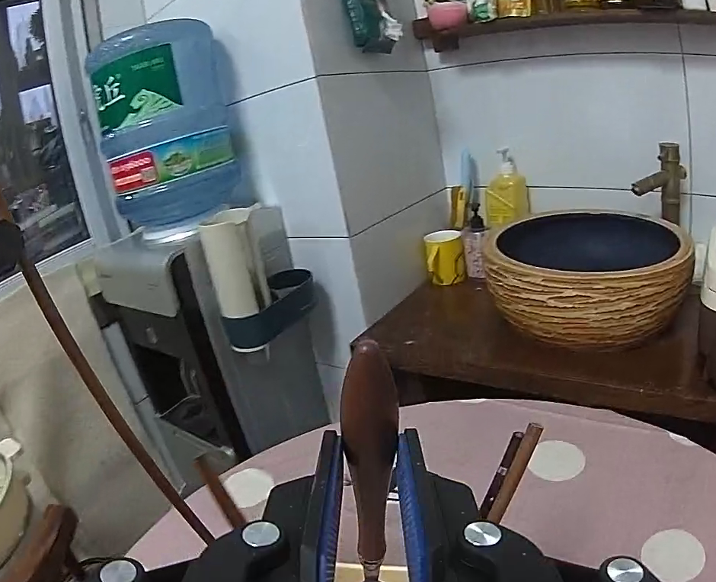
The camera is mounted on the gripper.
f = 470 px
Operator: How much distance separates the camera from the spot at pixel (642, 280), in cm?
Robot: Around 56.5cm
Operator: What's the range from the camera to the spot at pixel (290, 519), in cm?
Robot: Around 8.1cm
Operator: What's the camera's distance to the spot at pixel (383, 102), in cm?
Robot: Around 90.0cm
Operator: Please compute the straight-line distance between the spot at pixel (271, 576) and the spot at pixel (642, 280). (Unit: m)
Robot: Around 0.648m
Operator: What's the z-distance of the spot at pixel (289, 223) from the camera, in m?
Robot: Around 0.925m
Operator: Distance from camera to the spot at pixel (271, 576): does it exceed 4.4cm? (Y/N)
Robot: Y
